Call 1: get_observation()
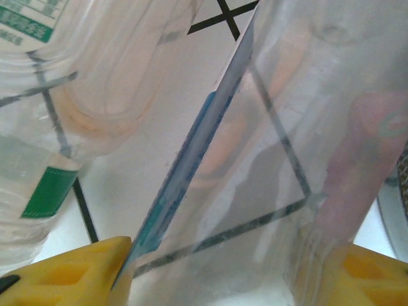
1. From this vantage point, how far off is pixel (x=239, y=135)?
It's about 11.9 cm away.
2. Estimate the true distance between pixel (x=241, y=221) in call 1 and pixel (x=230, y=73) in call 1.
Just about 7.1 cm.
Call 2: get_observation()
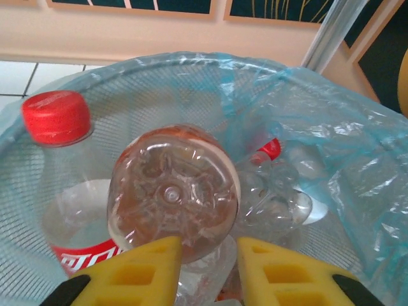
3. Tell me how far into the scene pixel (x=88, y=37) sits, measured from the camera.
About 54.8 cm from the camera.
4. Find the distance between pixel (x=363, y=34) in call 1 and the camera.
It's roughly 12.4 cm from the lens.
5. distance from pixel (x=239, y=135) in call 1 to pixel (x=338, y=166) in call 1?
It's about 4.8 cm.
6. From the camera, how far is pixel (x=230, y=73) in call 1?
I'd estimate 12.3 cm.
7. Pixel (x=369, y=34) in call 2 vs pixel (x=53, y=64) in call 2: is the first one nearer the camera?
yes
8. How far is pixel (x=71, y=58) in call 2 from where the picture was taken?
I'd estimate 56.9 cm.
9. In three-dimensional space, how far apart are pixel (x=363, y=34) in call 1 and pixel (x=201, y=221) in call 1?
Roughly 12.1 cm.
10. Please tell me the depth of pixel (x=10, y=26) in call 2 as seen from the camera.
52.0 cm or so.
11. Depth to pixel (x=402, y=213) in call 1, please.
11.2 cm, roughly.
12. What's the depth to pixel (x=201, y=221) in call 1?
Around 11.5 cm.
